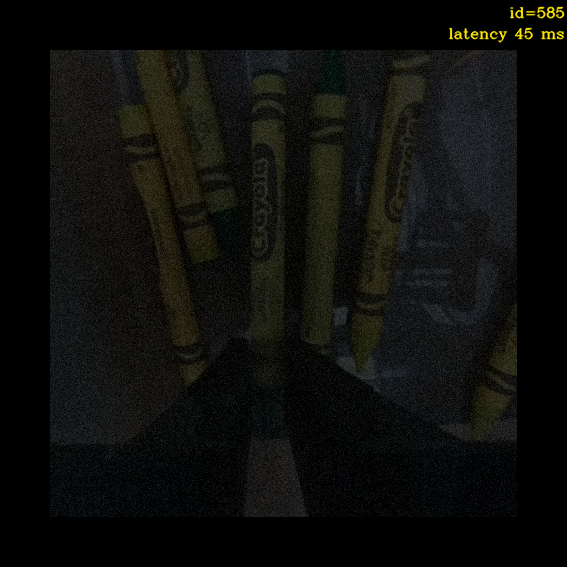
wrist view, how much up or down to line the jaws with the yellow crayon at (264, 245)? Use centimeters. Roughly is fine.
up by 3 cm
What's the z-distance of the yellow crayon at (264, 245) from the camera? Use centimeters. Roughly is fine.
10 cm
